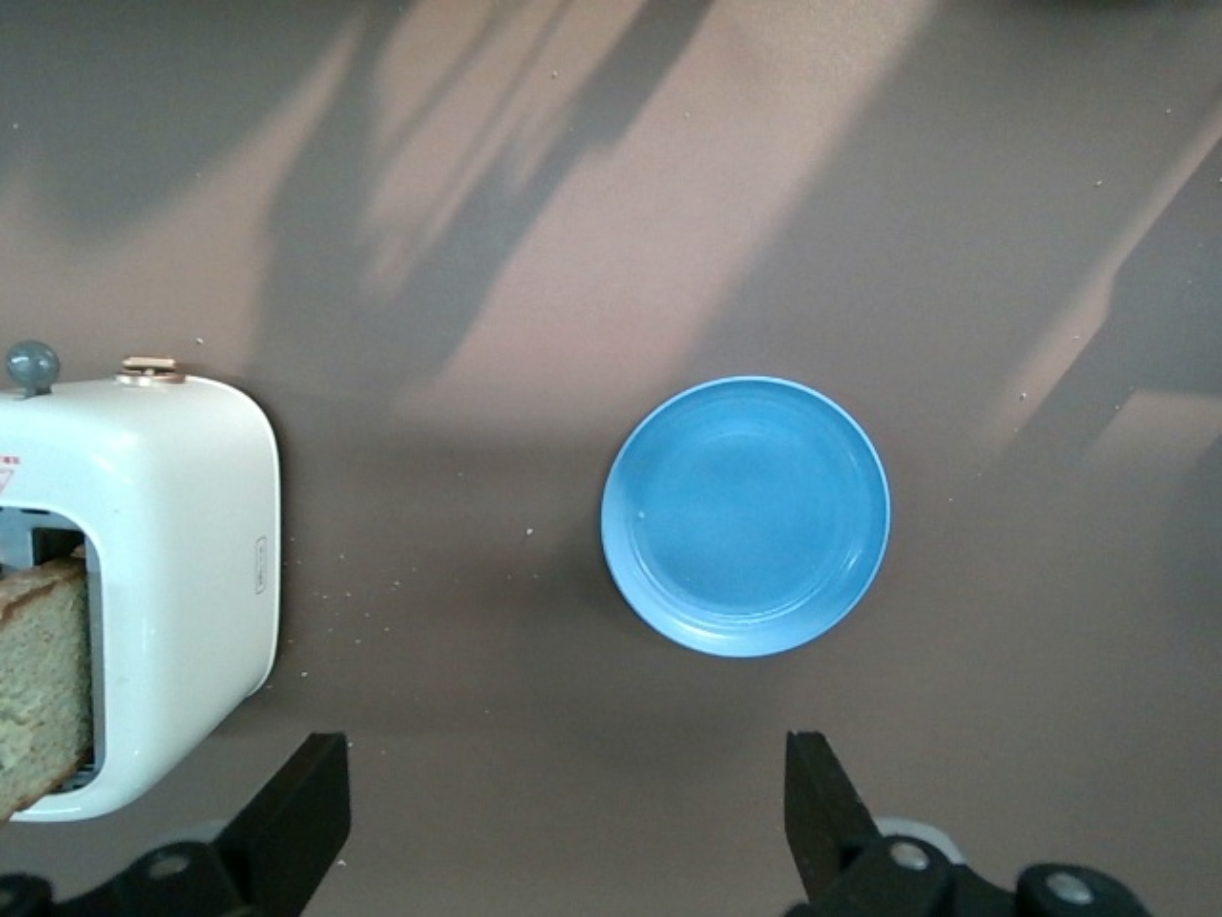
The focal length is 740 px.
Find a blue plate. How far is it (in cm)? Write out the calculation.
Position in the image: (747, 516)
Edges: (600, 517), (890, 517)
Size in pixels = 890 - 600 = 290 px
Physical size ≈ 20.2 cm
Distance = focal length · physical size / size in pixels = 740 · 20.2 / 290 = 51.5 cm
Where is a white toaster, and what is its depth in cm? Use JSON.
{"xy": [165, 574], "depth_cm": 37.8}
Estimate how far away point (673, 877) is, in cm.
58.5
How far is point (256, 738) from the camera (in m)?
0.553
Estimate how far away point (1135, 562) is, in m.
0.549
